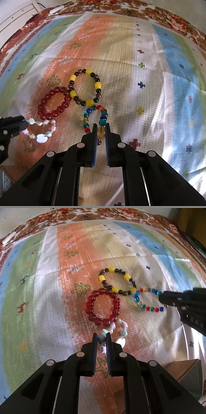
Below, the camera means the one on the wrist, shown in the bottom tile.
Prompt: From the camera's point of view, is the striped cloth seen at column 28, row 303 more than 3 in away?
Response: yes

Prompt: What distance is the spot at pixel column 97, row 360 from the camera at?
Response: That's 13.8 cm.

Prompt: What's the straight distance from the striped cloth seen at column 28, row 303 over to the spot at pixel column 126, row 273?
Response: Around 22.6 cm, point to point.

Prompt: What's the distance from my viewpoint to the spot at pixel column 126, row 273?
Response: Roughly 20.5 cm.

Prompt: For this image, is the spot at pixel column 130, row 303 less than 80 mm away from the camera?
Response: no

